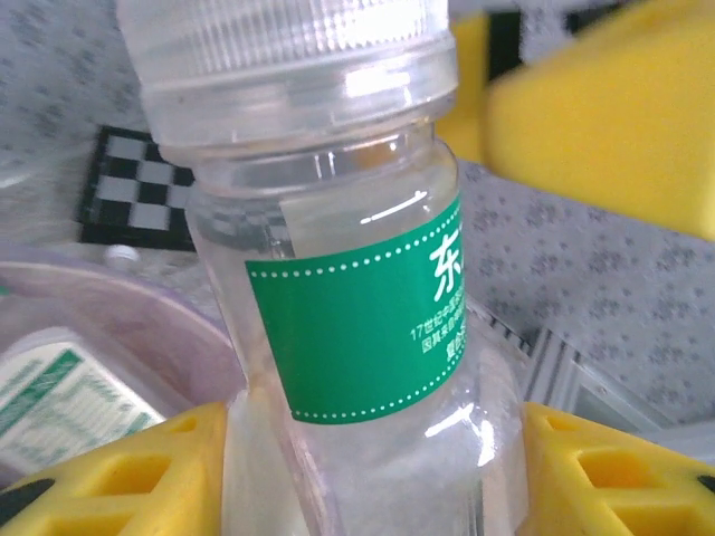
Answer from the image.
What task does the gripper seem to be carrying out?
Picking up or moving a bottle
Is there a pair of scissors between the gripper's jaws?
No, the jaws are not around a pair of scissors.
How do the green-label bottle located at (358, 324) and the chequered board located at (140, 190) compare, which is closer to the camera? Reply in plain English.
I'd say the green-label bottle.
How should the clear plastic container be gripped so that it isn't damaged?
Gently around its sides, without squeezing hard
